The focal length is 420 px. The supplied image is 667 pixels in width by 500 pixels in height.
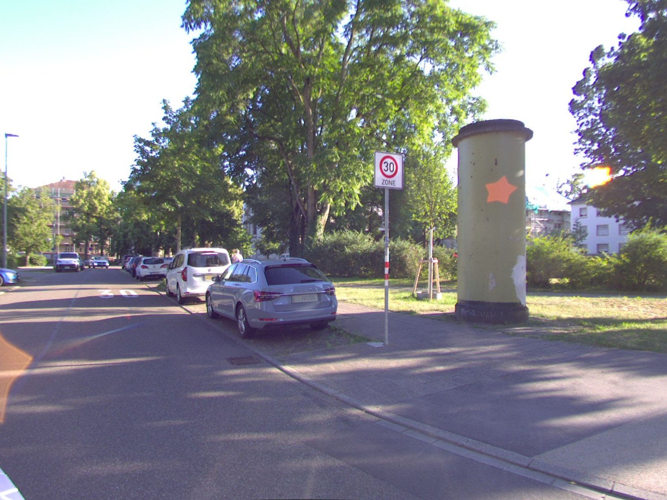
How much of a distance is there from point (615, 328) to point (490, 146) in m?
4.11

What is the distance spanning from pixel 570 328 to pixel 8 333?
10702mm

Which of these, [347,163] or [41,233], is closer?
[347,163]

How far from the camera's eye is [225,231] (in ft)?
131

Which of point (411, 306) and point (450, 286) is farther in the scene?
point (450, 286)

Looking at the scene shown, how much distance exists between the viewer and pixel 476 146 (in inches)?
359

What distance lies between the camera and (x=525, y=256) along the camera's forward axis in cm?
906

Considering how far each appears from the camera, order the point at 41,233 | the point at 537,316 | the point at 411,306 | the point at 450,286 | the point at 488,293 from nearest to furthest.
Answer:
1. the point at 488,293
2. the point at 537,316
3. the point at 411,306
4. the point at 450,286
5. the point at 41,233

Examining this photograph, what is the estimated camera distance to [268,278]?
7.36 metres

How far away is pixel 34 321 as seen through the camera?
30.3 ft

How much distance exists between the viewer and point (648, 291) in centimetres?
1620

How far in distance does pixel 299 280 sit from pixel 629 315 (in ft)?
25.8

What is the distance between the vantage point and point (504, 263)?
8.84 meters

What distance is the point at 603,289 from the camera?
17.1 m

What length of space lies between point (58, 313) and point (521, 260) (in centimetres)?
1140

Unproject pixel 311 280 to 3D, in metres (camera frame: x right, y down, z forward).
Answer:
(-0.41, 0.53, 7.50)

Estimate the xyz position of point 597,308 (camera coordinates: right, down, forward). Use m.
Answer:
(6.77, 1.47, 11.21)

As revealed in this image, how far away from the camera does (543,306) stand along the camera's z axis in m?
11.8

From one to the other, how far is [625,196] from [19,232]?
76.5 m

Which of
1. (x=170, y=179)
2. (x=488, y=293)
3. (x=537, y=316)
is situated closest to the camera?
(x=488, y=293)

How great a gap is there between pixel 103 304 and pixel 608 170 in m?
53.0

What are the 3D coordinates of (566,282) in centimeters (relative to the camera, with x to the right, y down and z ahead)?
(941, 129, 1759)

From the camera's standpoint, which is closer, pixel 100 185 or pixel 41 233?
pixel 41 233
